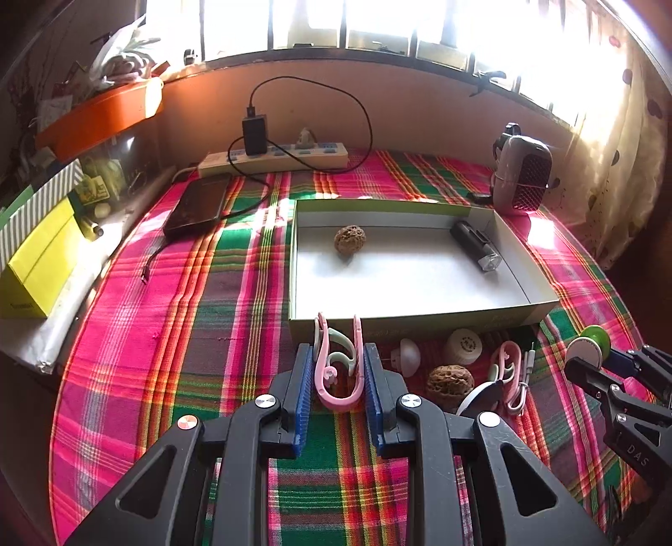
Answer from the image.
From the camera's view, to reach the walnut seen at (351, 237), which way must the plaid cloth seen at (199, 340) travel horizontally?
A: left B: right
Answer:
B
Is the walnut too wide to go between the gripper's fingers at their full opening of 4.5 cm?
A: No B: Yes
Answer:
A
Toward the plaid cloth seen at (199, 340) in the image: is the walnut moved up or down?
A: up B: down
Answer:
B
